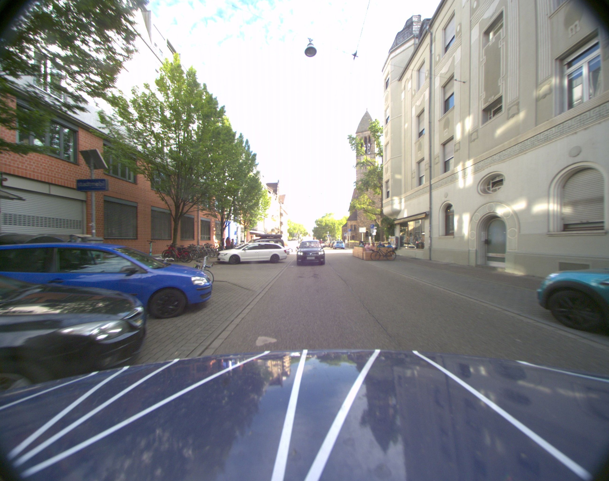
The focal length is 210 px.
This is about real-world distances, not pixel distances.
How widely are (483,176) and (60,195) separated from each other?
20.1 m

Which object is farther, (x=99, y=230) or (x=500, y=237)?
(x=99, y=230)

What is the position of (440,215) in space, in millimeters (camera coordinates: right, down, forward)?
(8529, -1739, 13482)

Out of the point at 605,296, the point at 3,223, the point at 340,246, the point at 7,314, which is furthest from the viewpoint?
the point at 340,246

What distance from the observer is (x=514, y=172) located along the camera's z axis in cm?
854

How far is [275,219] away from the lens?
66.1m

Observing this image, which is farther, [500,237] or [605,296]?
[500,237]

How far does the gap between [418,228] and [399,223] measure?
139 inches

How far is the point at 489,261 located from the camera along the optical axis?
10169 millimetres

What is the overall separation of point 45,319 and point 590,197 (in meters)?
12.2

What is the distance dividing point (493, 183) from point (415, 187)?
6.82m

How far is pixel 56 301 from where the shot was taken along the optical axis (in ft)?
9.46

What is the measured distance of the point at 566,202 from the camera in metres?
7.06

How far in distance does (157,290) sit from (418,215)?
1689 cm

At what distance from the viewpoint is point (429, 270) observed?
10.8 meters

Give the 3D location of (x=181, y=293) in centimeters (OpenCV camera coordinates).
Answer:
(-246, 100, 424)

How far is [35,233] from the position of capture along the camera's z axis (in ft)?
30.6

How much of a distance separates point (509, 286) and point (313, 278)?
6.87m

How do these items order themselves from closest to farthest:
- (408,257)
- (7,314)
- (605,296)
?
1. (7,314)
2. (605,296)
3. (408,257)

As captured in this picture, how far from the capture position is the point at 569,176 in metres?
6.82

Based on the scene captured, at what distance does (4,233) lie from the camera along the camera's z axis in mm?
8381

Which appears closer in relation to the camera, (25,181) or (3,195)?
(3,195)

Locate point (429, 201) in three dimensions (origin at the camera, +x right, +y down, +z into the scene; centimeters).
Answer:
(849, -283, 1468)
